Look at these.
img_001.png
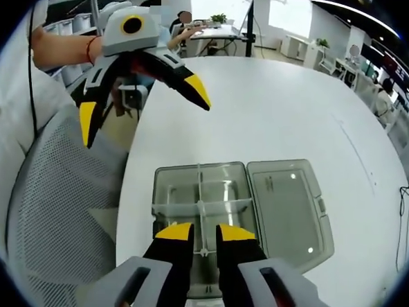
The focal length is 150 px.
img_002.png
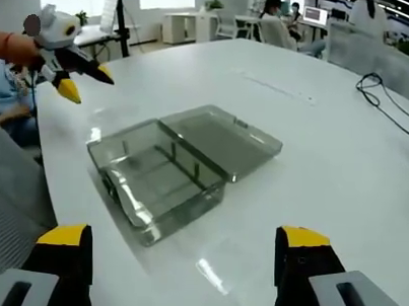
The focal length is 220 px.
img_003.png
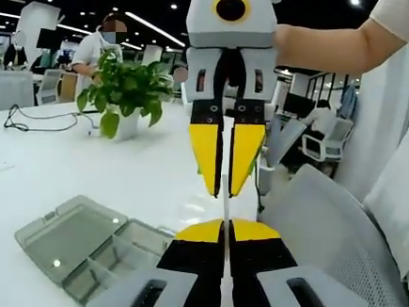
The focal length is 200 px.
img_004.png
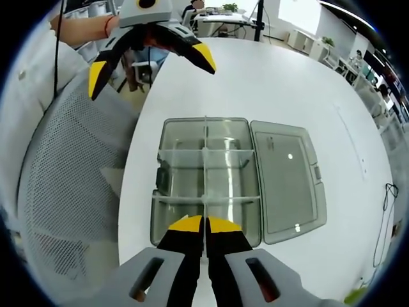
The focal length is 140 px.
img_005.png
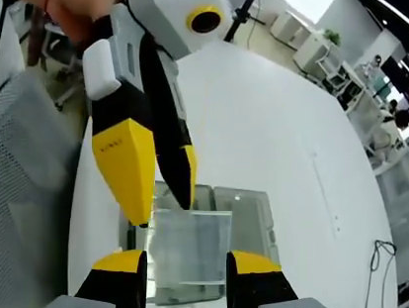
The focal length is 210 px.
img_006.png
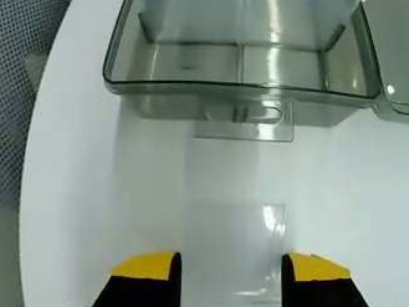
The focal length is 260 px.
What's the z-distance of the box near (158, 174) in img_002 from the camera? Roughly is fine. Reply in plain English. Close to 0.29 m.
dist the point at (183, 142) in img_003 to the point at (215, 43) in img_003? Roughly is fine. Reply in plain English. Close to 0.68 m.
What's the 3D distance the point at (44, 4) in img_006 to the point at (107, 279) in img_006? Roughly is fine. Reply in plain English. Roughly 0.22 m.
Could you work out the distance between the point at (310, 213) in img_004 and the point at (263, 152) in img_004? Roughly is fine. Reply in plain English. About 0.12 m.
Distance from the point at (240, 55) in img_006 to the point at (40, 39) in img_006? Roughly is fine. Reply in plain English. It comes to 0.16 m.
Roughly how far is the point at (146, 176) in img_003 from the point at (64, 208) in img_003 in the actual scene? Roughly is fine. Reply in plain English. Approximately 0.25 m.
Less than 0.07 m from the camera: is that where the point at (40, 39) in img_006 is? nope
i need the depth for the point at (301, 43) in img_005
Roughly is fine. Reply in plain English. It's 3.94 m away.
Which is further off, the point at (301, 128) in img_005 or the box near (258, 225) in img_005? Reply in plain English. It's the point at (301, 128) in img_005.
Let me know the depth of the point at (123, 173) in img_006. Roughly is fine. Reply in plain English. Somewhere near 0.14 m.
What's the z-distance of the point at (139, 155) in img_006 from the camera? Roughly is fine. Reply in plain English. It's about 0.14 m away.
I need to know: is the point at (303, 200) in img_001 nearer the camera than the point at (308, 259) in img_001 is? nope
